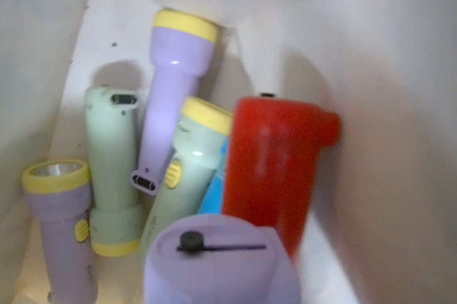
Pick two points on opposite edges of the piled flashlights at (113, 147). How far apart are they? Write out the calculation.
True size ≈ 11.0 cm
Endpoints: (111, 87), (119, 256)
Size in the image = √((119 - 111)² + (256 - 87)²) = 169 px
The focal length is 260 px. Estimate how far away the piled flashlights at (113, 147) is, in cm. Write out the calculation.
Depth = focal length × true size / size in the image = 260 × 11.0 / 169 = 16.9 cm
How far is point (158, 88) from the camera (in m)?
0.17
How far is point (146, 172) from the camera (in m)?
0.18
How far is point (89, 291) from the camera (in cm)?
20.7
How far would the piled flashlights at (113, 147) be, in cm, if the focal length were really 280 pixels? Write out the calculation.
Depth = focal length × true size / size in the image = 280 × 11.0 / 169 = 18.2 cm
